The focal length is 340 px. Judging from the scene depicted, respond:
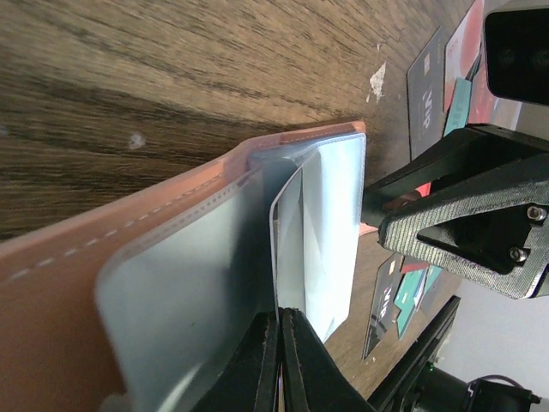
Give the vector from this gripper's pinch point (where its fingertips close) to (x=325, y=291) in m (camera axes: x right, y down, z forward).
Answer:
(0.020, 0.000, 0.047)

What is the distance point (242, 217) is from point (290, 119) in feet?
0.13

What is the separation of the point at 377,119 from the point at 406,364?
1.260ft

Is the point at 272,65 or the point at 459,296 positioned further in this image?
the point at 459,296

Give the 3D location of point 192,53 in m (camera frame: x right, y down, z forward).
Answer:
(-0.020, -0.037, 0.079)

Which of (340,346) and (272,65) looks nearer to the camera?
(272,65)

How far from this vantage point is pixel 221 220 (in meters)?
0.09

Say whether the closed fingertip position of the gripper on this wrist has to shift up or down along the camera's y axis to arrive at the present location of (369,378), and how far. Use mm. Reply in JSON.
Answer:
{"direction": "down", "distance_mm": 117}

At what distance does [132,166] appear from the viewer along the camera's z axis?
7.5 cm

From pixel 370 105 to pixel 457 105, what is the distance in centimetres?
16.1

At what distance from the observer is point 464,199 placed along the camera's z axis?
5.46 inches

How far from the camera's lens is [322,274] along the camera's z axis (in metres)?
0.14

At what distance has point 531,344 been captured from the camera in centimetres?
66.8

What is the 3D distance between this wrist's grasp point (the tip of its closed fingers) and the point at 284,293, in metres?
0.02

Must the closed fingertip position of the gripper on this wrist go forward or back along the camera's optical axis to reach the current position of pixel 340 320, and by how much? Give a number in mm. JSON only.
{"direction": "forward", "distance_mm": 76}

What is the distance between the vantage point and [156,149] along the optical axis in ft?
0.26

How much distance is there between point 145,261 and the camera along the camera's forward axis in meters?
0.07

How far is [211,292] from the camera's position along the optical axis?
90mm

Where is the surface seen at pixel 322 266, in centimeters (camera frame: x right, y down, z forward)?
(1.8, 2.3, 13.5)

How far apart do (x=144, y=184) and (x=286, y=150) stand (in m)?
0.04

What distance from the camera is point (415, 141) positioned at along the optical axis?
0.722ft

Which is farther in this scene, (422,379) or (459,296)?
(459,296)

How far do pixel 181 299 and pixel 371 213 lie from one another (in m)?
0.12

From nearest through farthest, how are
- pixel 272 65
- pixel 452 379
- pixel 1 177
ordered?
1. pixel 1 177
2. pixel 272 65
3. pixel 452 379

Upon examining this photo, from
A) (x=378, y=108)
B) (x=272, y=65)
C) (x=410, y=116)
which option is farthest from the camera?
(x=410, y=116)

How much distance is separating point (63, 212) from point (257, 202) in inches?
1.91

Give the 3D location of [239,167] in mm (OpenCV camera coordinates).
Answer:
(-11, -12, 94)
